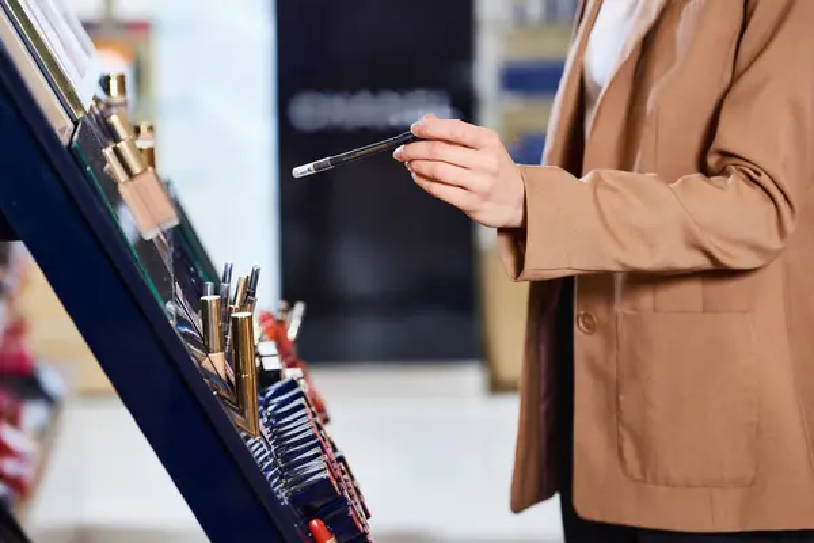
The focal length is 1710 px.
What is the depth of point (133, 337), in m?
1.384
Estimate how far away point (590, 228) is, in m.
1.679
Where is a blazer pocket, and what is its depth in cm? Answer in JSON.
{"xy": [687, 398], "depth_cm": 182.5}
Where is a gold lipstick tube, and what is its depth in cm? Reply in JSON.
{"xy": [246, 369], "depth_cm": 149.2}
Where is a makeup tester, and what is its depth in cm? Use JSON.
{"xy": [353, 155], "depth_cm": 156.5}
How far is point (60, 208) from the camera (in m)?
1.350
